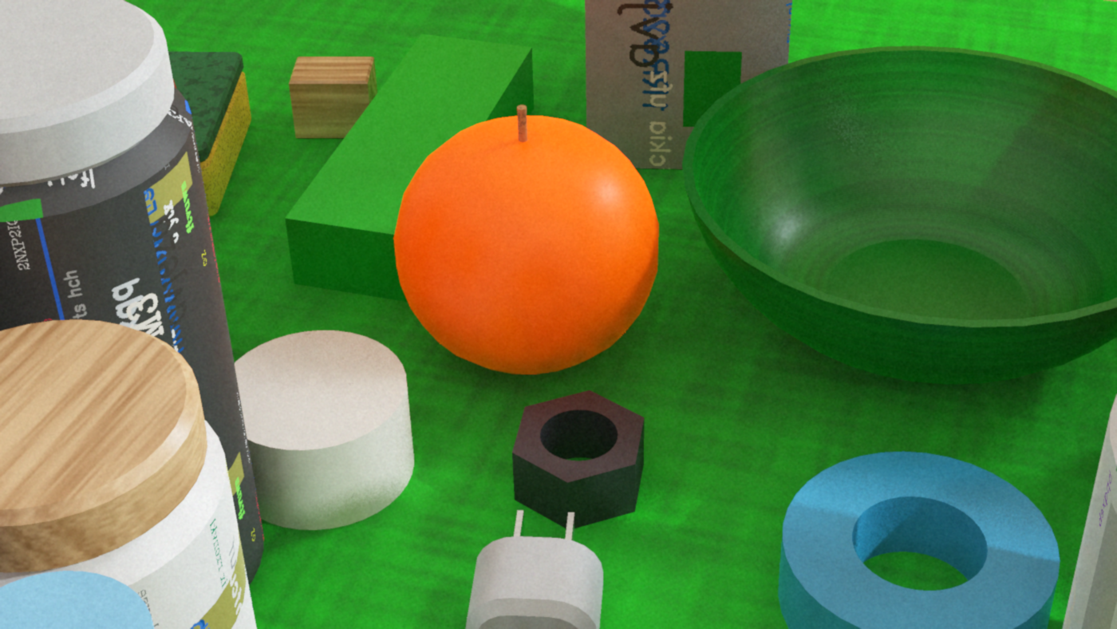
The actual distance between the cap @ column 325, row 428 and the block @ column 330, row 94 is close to 7 inches.
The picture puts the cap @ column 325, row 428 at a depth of 17 inches.
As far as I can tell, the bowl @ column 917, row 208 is 22 inches from the camera.
